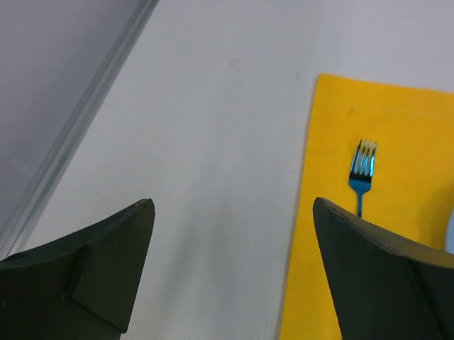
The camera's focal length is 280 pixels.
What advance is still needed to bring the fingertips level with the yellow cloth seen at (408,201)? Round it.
~8 centimeters

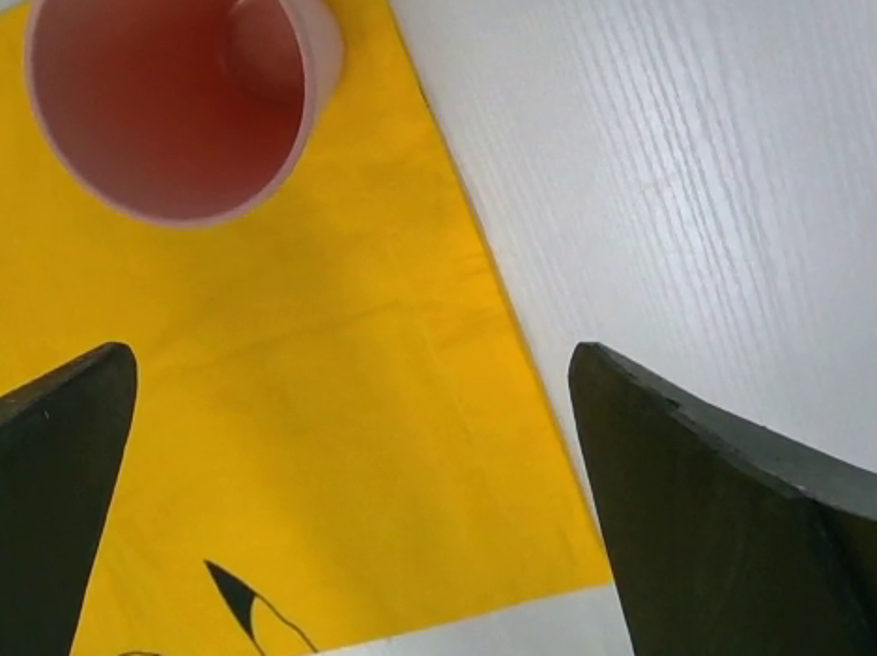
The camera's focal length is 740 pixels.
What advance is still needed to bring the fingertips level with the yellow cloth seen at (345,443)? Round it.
~9 centimeters

